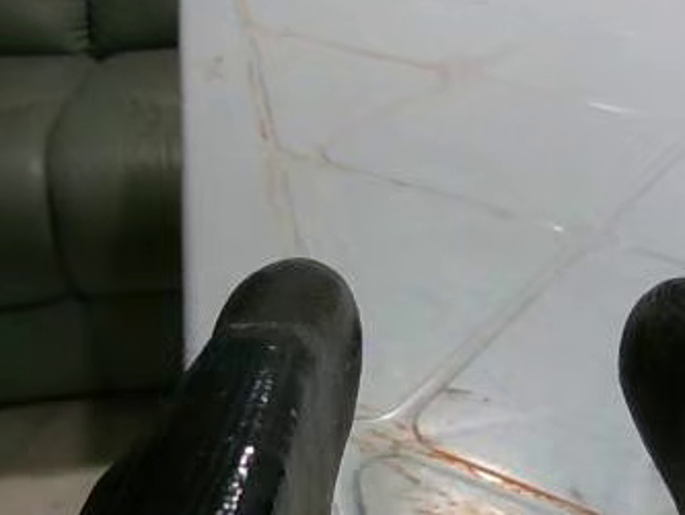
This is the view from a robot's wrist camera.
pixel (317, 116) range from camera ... 13.7 inches
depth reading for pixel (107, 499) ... 2.6 inches
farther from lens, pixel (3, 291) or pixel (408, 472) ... Pixel (3, 291)
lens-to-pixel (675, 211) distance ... 11.2 inches
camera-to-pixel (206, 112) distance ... 13.7 inches
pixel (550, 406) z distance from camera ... 8.0 inches
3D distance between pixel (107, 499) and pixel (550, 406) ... 6.1 inches
